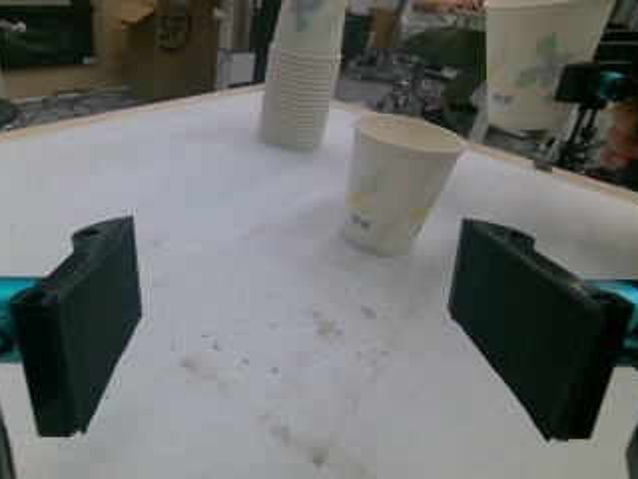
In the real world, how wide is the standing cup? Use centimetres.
6 centimeters

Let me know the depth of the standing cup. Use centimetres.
27 centimeters

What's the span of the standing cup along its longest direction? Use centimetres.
10 centimeters

